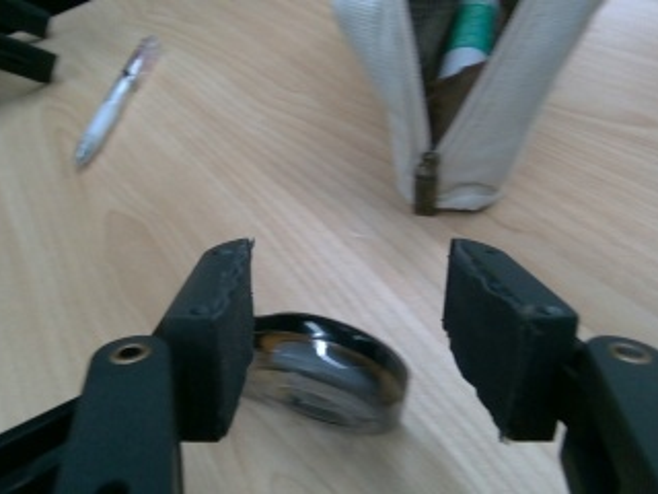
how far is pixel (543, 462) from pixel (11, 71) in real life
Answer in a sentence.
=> Measured point to point, pixel (11, 71) and pixel (543, 462) are 39.0 cm apart.
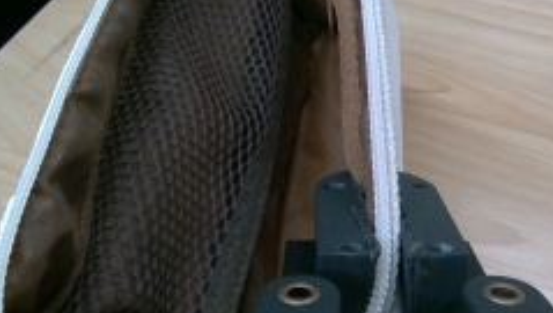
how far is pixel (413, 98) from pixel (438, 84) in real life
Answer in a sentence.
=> Measured point to point, pixel (438, 84) and pixel (413, 98) are 1.5 cm apart.
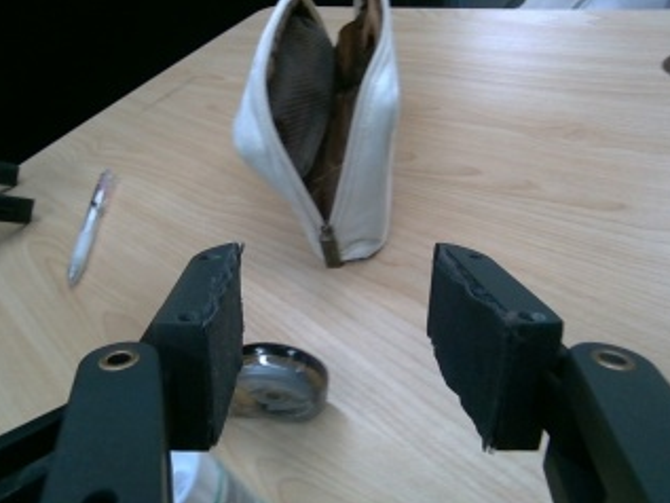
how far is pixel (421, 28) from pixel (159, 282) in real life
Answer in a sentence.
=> Measured point to point, pixel (159, 282) and pixel (421, 28) are 38.3 cm apart.
